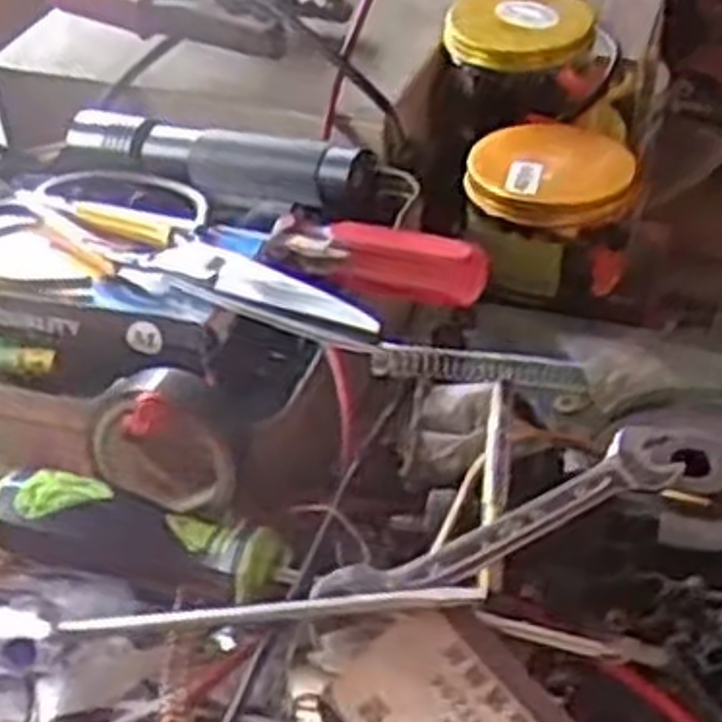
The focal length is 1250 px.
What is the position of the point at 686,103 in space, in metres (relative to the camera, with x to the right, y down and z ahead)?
(0.263, -0.209, 0.990)

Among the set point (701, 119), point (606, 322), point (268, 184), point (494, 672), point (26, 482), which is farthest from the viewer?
point (701, 119)

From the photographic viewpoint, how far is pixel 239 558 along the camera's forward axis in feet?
1.411

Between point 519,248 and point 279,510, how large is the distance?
7.82 inches

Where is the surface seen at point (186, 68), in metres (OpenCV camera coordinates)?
(-0.095, -0.159, 0.680)

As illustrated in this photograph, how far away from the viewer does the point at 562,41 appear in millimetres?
667

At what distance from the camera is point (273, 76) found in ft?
2.144

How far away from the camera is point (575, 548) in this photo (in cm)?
46.3

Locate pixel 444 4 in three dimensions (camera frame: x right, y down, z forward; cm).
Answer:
(5.0, -21.7, 74.9)

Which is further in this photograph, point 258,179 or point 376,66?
point 376,66

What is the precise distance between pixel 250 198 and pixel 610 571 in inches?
9.42

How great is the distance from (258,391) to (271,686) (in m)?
0.117

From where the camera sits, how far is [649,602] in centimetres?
46.5

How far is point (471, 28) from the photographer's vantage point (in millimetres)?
687

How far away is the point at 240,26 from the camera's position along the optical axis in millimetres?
648

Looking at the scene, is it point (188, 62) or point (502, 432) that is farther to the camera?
point (188, 62)

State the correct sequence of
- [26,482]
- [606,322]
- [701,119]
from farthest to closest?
[701,119] → [606,322] → [26,482]

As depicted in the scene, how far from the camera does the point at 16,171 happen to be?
0.611 meters

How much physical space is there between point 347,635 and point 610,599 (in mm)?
110

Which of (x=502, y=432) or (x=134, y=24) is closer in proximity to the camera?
(x=502, y=432)

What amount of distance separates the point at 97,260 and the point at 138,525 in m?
0.121

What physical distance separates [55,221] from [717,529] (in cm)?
30.7

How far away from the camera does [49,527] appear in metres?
0.444
